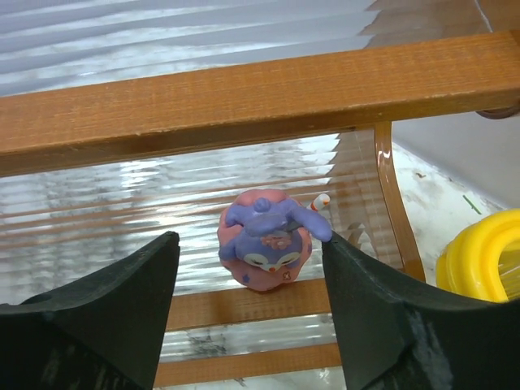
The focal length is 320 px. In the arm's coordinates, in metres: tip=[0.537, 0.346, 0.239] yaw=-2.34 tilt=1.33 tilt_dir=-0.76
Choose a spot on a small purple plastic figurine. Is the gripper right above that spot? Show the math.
Small purple plastic figurine: pixel (264, 231)
Going straight down, the gripper lands at: (249, 238)
Gap right in the picture ≈ 0.008 m
Gap up in the picture ≈ 0.002 m
Picture right, in the arm's axes = (cos(yaw), sin(yaw)) = (cos(-2.34), sin(-2.34)) = (-0.696, -0.718)
Picture up, in the arm's axes = (-sin(yaw), cos(yaw)) = (0.718, -0.696)
Move = gap right * picture right + gap up * picture up = 0.008 * (-0.696, -0.718) + 0.002 * (0.718, -0.696) = (-0.004, -0.007) m
Goal = tip + move = (0.537, 0.346) + (-0.004, -0.007) = (0.533, 0.339) m
Length of the move = sqrt((-0.004)^2 + (-0.007)^2) = 0.008 m
Lined up (within 0.02 m)? 0.008 < 0.02, so yes
